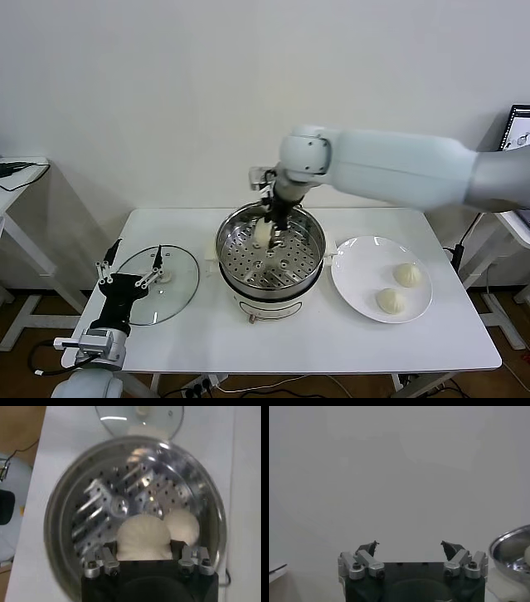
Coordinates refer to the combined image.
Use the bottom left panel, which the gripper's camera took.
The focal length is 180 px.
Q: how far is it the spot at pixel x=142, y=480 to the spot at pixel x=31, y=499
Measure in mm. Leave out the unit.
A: 310
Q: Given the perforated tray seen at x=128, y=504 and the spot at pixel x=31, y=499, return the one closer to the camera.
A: perforated tray seen at x=128, y=504
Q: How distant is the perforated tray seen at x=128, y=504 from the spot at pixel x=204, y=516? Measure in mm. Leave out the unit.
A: 155
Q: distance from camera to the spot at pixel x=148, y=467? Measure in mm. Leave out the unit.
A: 355
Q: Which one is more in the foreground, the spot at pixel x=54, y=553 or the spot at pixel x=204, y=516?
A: spot at pixel x=54, y=553
